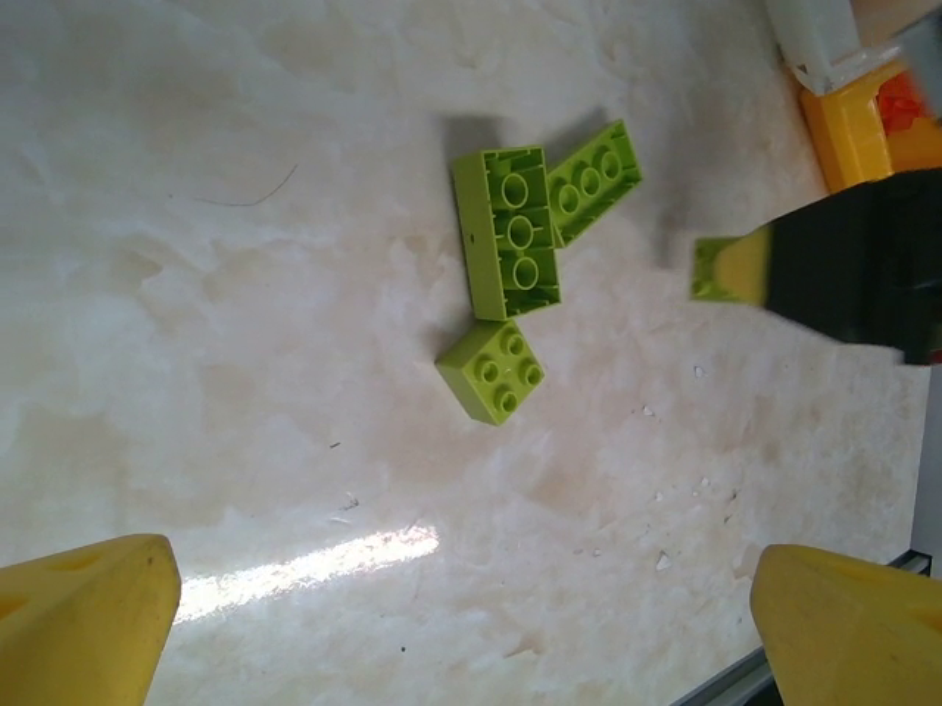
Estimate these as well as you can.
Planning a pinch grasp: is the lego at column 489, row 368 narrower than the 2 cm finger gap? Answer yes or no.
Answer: No.
